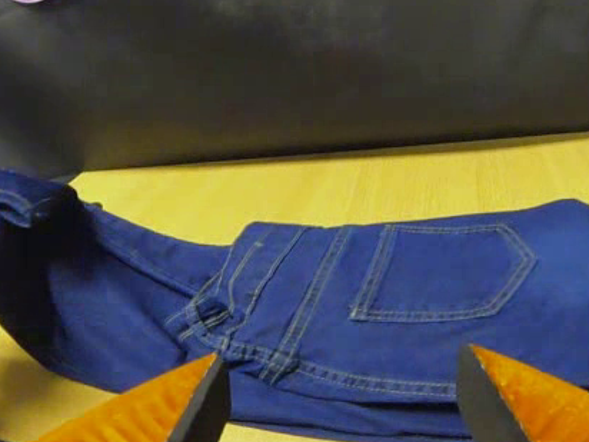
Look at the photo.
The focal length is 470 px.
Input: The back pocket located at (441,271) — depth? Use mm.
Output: 329 mm
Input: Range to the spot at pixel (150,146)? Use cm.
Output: 67.8 cm
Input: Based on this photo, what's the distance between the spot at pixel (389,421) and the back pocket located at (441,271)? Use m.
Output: 0.132 m
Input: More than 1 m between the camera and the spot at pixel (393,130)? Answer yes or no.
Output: No
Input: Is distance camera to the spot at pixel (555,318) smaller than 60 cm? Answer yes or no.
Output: Yes
